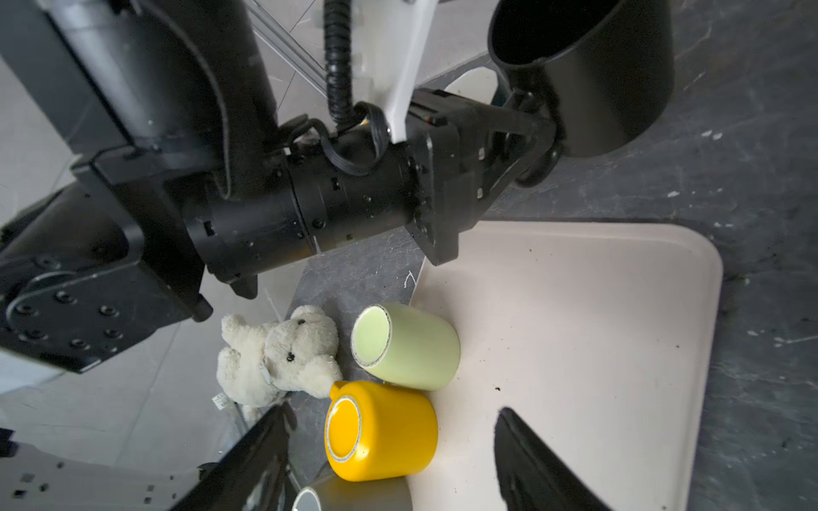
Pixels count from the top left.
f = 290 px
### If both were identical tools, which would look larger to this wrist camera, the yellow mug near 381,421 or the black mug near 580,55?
the black mug

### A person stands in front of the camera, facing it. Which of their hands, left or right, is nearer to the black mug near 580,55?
left

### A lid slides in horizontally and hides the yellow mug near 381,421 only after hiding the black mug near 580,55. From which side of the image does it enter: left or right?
right

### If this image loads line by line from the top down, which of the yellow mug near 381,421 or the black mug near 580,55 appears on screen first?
the black mug

